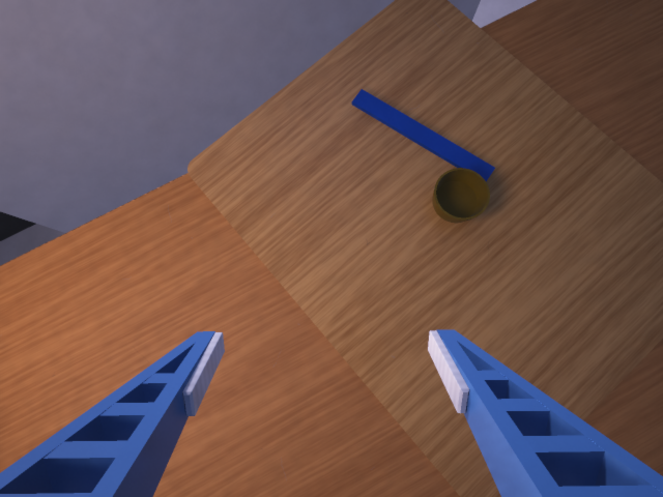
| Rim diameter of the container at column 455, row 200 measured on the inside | 4.5 cm |
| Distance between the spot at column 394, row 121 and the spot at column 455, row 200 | 9.8 cm |
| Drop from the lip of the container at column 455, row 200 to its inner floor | 1.9 cm |
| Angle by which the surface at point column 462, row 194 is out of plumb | 90° |
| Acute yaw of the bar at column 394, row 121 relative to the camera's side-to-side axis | 35° |
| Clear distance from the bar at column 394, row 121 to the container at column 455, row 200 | 0.9 cm |
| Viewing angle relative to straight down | 12° |
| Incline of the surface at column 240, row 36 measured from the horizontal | 90° |
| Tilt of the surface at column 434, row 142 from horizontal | 1° |
